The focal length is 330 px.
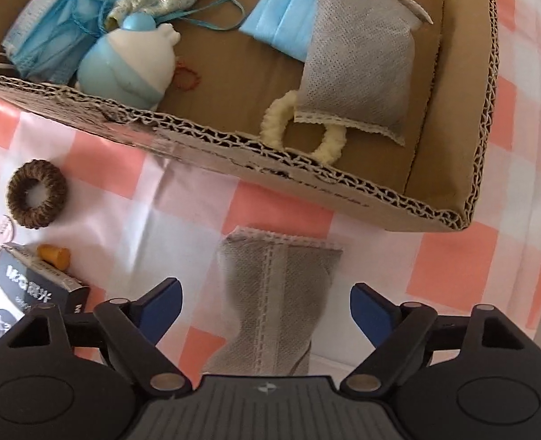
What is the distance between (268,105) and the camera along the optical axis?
0.557 feet

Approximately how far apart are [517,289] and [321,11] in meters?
0.215

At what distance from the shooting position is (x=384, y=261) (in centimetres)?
18.2

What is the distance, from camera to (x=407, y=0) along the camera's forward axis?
0.133 m

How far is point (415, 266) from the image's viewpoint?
18.2cm

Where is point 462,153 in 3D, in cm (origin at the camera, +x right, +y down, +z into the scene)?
(7.8, -2.6, 11.7)

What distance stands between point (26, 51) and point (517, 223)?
32.4 cm

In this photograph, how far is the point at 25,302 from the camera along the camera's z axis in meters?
0.156

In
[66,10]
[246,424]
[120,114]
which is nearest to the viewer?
[246,424]

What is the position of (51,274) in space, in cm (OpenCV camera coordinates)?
(-12.7, 3.3, 16.1)

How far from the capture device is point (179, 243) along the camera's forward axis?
0.593ft

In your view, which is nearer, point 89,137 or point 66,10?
point 66,10

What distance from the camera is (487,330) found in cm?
7.5

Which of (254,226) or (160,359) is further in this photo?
(254,226)

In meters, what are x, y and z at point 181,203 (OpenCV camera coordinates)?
(-0.050, -0.009, 0.181)

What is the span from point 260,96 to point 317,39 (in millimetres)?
45

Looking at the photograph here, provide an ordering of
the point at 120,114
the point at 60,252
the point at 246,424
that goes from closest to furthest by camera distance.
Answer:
the point at 246,424 < the point at 120,114 < the point at 60,252

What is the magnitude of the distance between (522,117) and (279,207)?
0.196 m

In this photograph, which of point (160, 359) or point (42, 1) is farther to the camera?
point (42, 1)

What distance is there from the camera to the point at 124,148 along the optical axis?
181mm

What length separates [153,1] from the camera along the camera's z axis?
0.463 ft

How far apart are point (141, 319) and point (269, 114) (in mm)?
114

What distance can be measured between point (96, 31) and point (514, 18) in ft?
1.059
